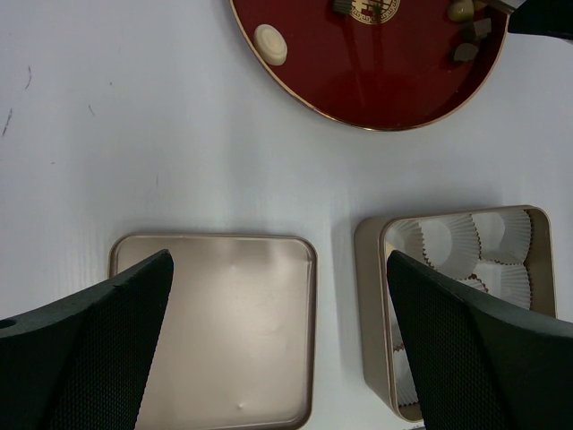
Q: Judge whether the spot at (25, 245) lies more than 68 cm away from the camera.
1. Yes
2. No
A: 2
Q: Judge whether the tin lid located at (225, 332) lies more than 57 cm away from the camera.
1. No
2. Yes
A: 1
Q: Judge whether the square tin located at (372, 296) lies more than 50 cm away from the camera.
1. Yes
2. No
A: 2
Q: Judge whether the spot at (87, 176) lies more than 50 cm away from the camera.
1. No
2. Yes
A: 1
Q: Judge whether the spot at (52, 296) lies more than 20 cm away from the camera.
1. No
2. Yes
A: 2
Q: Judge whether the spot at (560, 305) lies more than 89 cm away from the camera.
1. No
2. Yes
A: 1
